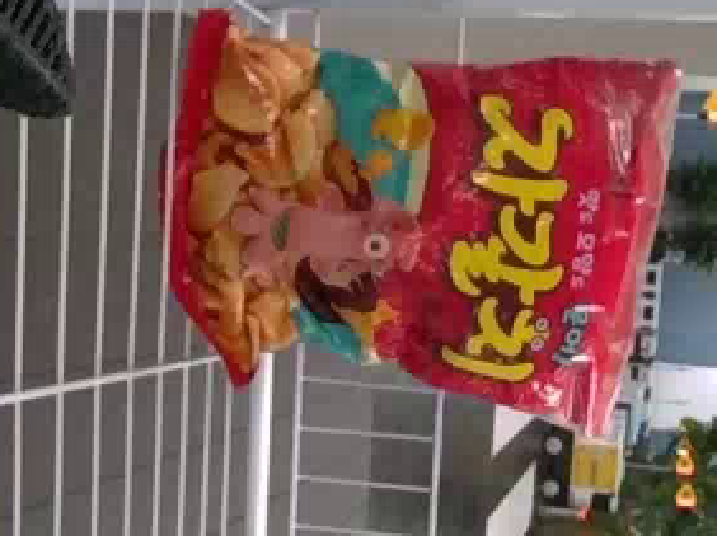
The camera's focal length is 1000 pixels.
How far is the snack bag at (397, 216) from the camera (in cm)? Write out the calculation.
Actual size ≈ 21.0 cm
Edge pixels: (177, 186), (648, 251)
Apparent size = √((648 − 177)² + (251 − 186)²) = 475 px
Depth = focal length × actual size / apparent size = 1000 × 21.0 / 475 = 44.2 cm
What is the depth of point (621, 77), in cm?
44.6
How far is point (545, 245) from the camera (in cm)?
42.6
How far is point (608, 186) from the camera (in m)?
0.439
